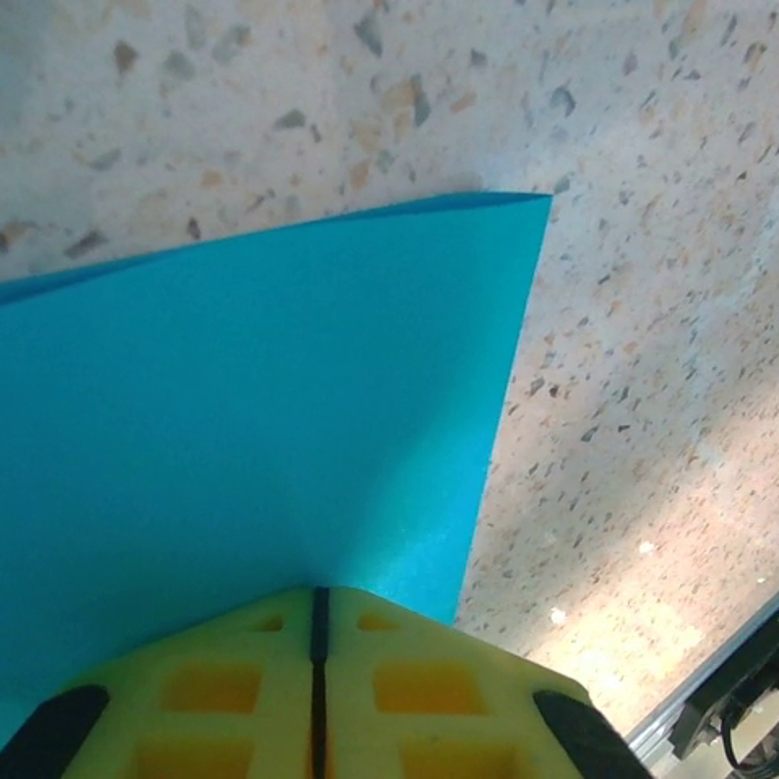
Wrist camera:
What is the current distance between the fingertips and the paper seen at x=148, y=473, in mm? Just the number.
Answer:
44
